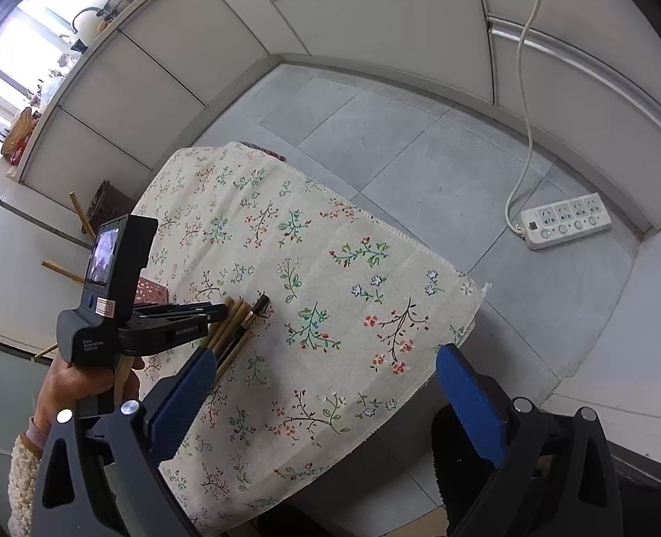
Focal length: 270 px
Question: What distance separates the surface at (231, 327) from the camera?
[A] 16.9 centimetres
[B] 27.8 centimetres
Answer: [B]

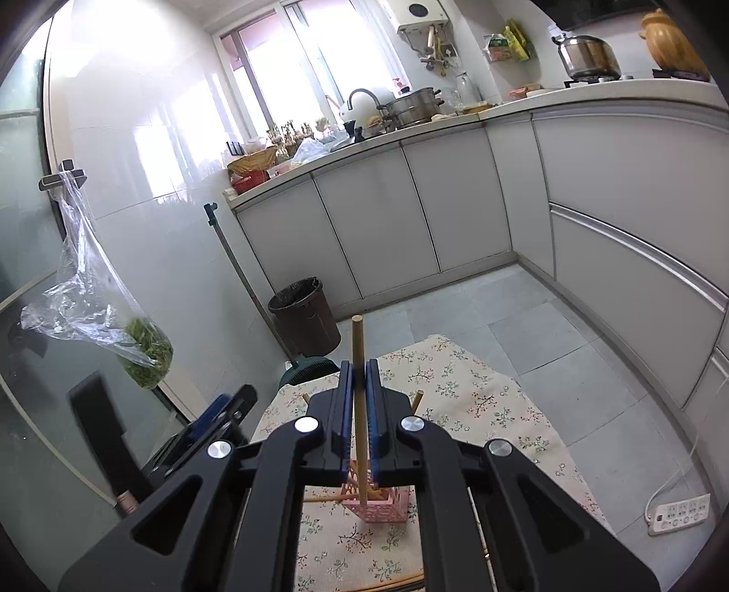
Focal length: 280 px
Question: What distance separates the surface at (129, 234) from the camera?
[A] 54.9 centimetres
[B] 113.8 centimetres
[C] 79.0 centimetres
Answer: [A]

